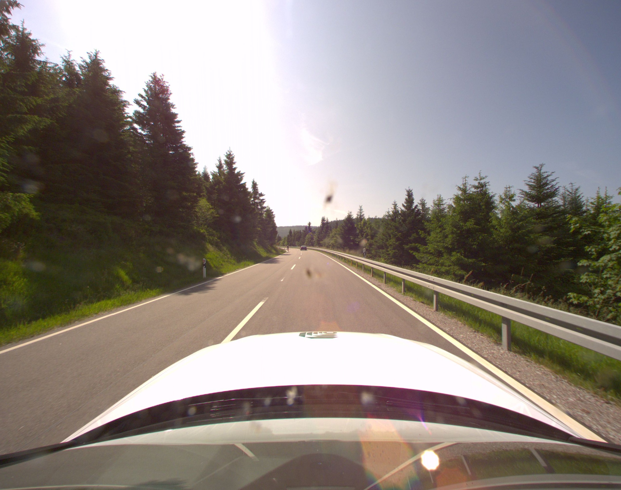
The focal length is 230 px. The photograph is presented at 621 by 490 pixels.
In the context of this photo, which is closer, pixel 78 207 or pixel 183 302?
pixel 183 302

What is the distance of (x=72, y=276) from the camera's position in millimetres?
7798

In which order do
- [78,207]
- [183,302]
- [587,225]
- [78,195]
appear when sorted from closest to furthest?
1. [183,302]
2. [587,225]
3. [78,207]
4. [78,195]

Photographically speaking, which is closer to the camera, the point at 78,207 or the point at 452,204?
the point at 78,207

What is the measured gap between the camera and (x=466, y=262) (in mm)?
13601

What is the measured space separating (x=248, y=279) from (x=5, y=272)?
278 inches

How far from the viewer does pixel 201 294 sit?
7.91 m

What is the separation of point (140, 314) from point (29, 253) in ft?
17.9

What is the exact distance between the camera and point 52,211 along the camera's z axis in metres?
10.2

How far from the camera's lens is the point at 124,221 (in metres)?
13.6

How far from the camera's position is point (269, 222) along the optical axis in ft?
200

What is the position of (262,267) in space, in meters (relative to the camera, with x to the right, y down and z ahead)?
(-4.03, 1.78, 17.84)

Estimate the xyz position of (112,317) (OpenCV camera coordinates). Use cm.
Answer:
(-480, 173, 549)

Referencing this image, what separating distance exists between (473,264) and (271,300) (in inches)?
506

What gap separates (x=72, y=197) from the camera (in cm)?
1223

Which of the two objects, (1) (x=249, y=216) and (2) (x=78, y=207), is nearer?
(2) (x=78, y=207)

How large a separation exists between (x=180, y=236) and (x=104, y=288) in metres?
9.09

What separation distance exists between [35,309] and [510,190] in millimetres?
22022

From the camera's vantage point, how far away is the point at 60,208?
34.9 feet

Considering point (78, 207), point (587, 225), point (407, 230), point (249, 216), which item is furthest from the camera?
point (249, 216)

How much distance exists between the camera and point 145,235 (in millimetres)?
14369

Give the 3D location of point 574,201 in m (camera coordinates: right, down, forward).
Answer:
(19.53, -3.13, 17.48)

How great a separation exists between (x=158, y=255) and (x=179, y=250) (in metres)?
3.00
